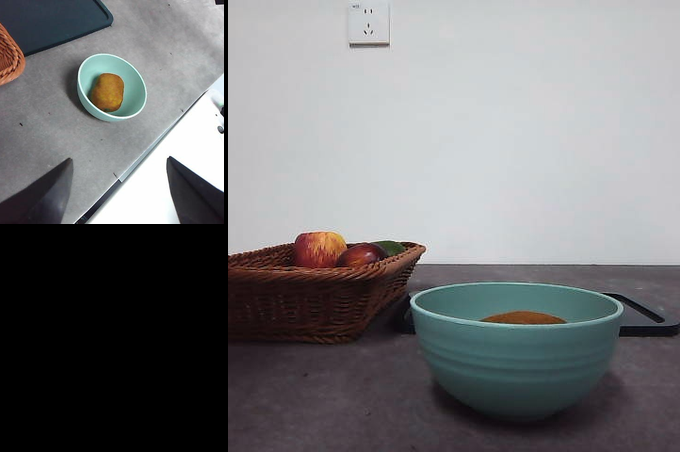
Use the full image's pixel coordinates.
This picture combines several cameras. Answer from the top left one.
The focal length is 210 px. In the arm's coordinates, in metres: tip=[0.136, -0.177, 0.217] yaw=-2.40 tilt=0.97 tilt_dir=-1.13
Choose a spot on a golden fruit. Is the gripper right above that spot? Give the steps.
Golden fruit: at (107, 91)
Going straight down, the gripper lands at: (61, 208)
Error right in the picture ≈ 0.039 m
Error up in the picture ≈ 0.166 m
Picture right, in the arm's axes = (cos(yaw), sin(yaw)) = (cos(-2.40), sin(-2.40)) = (-0.737, -0.675)
Picture up, in the arm's axes = (-sin(yaw), cos(yaw)) = (0.675, -0.737)
Move = error right × picture right + error up × picture up = 0.039 × (-0.737, -0.675) + 0.166 × (0.675, -0.737) = (0.083, -0.149) m
Target = tip + move = (0.136, -0.177) + (0.083, -0.149) = (0.219, -0.326) m
Distance to move = √(0.083² + (-0.149)²) = 0.171 m
Lined up (within 0.02 m)? 0.171 ≥ 0.02, so no
